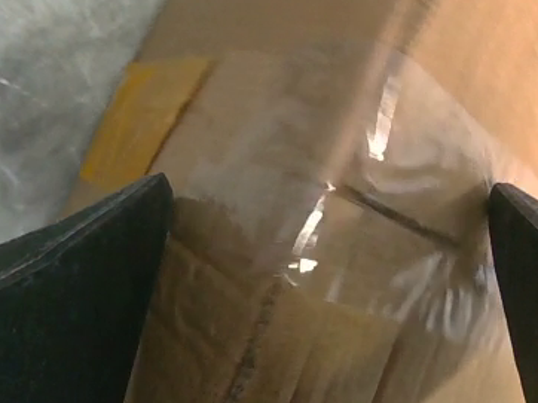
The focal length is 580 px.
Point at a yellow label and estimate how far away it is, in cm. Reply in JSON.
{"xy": [153, 92], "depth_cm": 21.5}
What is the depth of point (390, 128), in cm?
12.7
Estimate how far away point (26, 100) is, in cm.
24.1
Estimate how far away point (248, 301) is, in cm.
11.8
